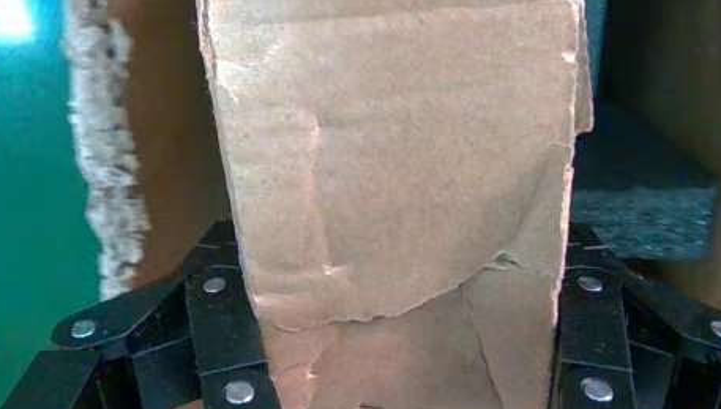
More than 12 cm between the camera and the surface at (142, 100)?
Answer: yes
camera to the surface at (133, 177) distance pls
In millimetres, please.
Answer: 236 mm
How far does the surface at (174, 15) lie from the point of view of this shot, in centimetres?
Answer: 24.2 cm
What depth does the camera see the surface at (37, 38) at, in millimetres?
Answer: 1017 mm
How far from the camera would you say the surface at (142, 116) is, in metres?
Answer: 0.234 m
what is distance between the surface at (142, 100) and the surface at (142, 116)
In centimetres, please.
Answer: 0.5 cm
